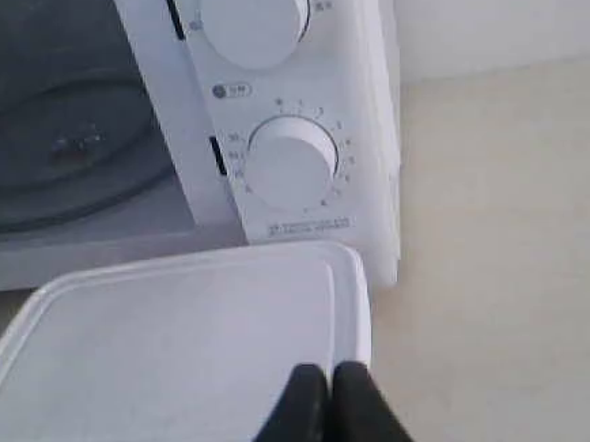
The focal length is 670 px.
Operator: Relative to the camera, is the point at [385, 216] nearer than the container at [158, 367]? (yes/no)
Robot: No.
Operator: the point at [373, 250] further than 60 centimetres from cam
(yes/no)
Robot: No.
